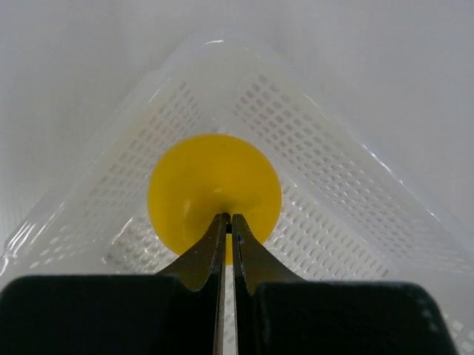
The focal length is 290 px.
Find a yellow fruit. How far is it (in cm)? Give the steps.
Location: (209, 175)
Endpoints: (148, 200), (279, 181)
Size in the image = √((279 - 148)² + (200 - 181)²) = 132 px
Actual size ≈ 7.4 cm
Distance from the camera = focal length · actual size / size in the image = 290 · 7.4 / 132 = 16.3 cm
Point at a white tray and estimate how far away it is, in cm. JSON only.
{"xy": [356, 221], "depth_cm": 29.8}
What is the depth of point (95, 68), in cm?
26.4
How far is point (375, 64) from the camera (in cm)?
30.8
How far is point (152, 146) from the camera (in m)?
0.225
